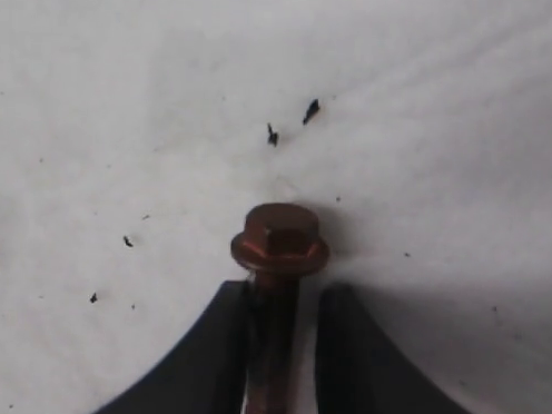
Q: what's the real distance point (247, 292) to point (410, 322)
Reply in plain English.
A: The distance separating point (247, 292) and point (410, 322) is roughly 35mm.
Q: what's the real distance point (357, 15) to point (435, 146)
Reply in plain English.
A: The distance separating point (357, 15) and point (435, 146) is roughly 30mm.
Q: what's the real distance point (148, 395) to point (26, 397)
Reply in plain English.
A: The distance separating point (148, 395) and point (26, 397) is roughly 110mm.
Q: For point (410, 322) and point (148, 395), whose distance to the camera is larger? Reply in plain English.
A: Depth comparison of point (410, 322) and point (148, 395): the farther is point (410, 322).
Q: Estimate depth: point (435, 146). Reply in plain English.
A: The z-distance from the camera to point (435, 146) is 105mm.
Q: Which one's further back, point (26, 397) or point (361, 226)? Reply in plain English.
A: Of the pair point (26, 397) and point (361, 226), the one farther out is point (26, 397).
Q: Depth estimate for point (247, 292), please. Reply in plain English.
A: The distance between the lens and point (247, 292) is 118mm.
